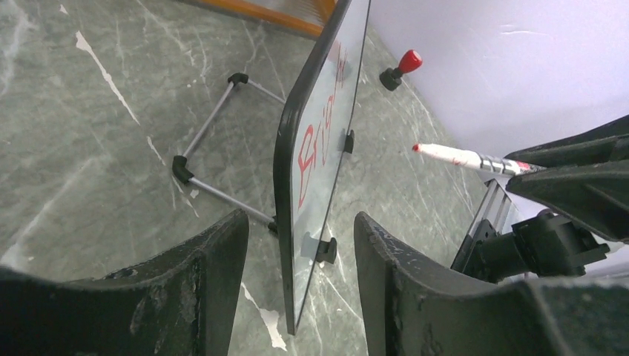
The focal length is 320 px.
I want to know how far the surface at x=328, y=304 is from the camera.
306 mm
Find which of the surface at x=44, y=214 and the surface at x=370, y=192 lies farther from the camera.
the surface at x=370, y=192
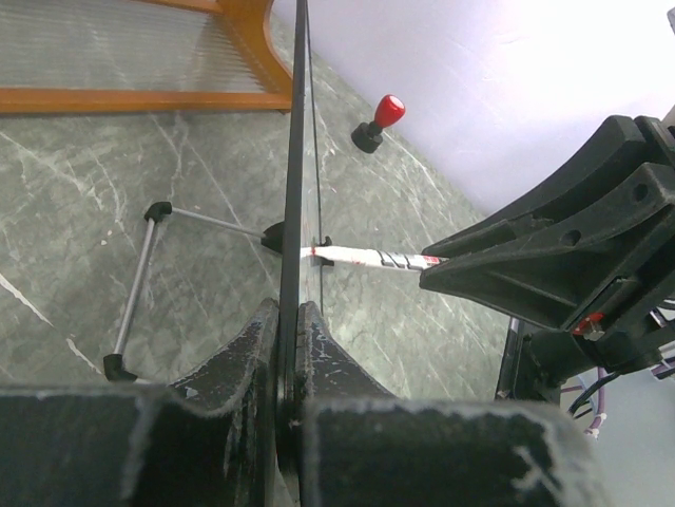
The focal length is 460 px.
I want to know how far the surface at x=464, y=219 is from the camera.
701 mm
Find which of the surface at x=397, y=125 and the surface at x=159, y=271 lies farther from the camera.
the surface at x=397, y=125
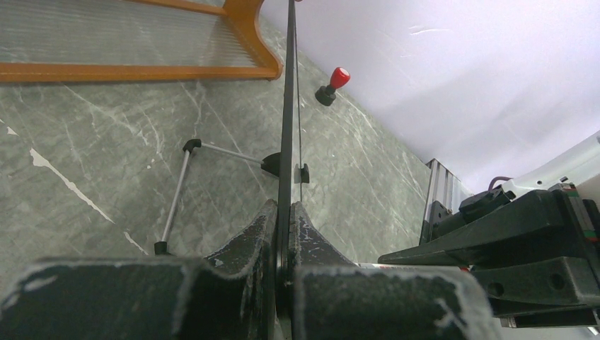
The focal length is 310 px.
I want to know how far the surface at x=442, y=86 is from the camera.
702 mm
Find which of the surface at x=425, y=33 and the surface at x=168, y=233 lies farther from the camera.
the surface at x=425, y=33
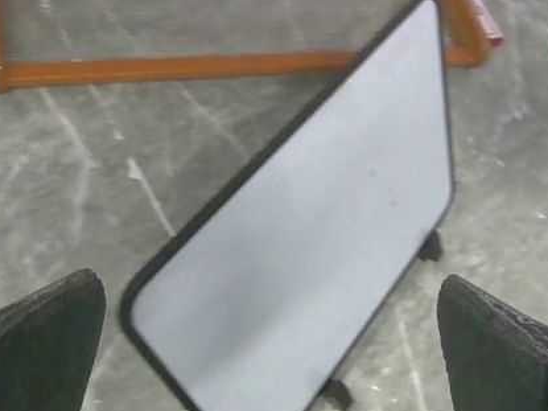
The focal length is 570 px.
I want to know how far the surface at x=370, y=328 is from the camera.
476 mm
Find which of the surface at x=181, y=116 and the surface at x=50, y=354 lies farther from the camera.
the surface at x=181, y=116
